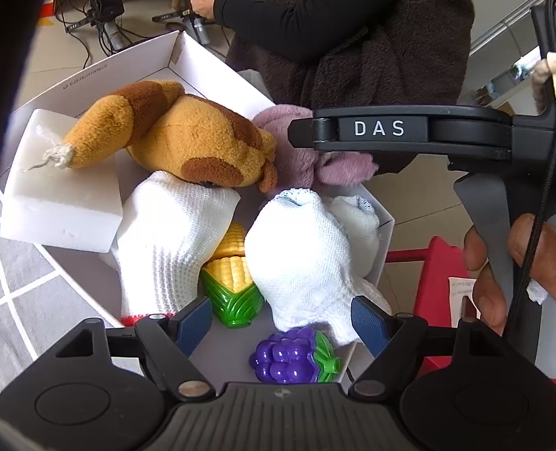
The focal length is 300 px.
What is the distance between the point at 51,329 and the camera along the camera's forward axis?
6.43 inches

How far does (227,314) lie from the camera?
19.5cm

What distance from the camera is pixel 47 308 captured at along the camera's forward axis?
0.168m

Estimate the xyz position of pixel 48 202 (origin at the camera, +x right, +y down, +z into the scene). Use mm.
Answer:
(-127, -13, 128)

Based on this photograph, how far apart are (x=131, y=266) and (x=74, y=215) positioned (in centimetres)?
5.0

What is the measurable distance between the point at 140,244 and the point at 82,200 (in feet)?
0.155

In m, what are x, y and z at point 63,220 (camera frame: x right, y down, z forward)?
(-0.125, -0.003, 0.141)

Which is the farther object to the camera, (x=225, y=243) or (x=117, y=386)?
(x=225, y=243)

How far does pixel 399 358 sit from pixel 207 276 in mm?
160

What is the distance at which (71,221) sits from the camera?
0.145 meters

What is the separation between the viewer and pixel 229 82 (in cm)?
29.5

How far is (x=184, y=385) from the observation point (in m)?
0.061

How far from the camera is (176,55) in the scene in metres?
0.302

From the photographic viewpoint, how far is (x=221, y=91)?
308 millimetres

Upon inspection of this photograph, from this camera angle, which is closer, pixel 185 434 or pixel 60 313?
pixel 185 434

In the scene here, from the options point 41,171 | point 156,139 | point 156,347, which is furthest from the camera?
point 156,139

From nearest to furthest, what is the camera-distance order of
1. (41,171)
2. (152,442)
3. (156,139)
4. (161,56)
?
(152,442) → (41,171) → (156,139) → (161,56)

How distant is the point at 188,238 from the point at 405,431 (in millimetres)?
164

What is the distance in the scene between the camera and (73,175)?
5.84 inches

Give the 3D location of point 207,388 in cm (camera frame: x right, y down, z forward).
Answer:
(-1.6, 3.8, 6.0)

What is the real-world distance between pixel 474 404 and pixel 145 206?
190 millimetres

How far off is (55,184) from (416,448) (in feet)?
0.630

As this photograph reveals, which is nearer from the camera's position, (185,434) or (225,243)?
(185,434)
